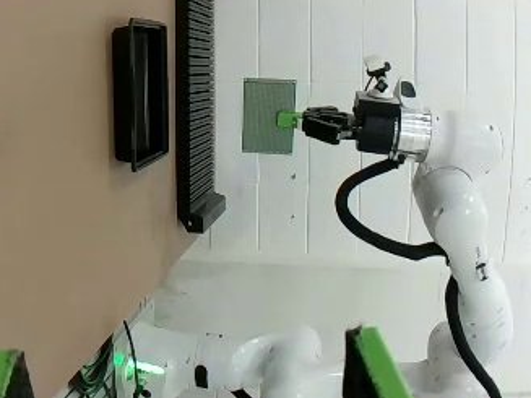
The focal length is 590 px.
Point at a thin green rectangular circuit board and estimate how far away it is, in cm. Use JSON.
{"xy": [270, 117], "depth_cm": 88.6}
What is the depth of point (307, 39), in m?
2.023
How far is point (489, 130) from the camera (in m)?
0.827
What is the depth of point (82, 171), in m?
0.638
